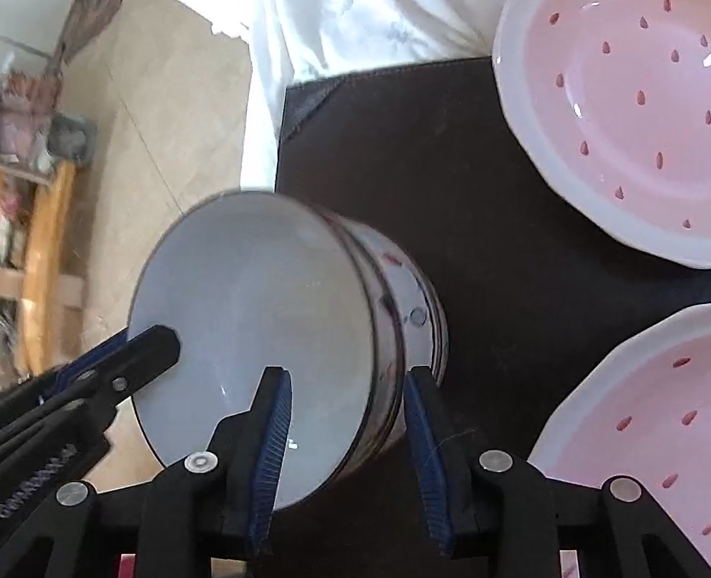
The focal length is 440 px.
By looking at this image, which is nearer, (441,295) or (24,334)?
(441,295)

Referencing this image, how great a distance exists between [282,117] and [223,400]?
201mm

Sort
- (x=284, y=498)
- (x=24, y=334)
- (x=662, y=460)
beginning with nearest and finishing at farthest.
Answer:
(x=284, y=498) < (x=662, y=460) < (x=24, y=334)

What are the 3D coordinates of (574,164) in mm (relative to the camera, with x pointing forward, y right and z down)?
(183, 104, -58)

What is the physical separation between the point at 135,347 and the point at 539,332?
18.2cm

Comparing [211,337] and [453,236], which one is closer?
[211,337]

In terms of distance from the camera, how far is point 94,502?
6.4cm

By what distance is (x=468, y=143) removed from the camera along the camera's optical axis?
0.741 feet

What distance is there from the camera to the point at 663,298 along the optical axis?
173 millimetres

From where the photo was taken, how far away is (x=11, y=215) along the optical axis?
146.4 centimetres

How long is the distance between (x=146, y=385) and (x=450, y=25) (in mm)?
261

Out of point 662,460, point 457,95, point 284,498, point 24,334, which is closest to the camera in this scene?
point 284,498

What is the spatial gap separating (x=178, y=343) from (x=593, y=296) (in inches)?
7.50

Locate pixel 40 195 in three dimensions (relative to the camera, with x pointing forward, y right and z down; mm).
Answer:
(1137, -1029, -295)

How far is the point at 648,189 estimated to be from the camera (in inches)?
6.88

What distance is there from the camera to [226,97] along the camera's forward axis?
0.968 meters

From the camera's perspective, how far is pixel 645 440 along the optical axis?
0.541ft

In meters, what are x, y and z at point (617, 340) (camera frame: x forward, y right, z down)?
(0.182, 0.126, 0.026)

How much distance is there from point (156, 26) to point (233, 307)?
1525 millimetres

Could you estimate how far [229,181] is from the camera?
3.047 ft

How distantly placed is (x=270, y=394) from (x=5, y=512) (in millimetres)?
77

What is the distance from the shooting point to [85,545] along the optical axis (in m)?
0.054

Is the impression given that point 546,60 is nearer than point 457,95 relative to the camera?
Yes
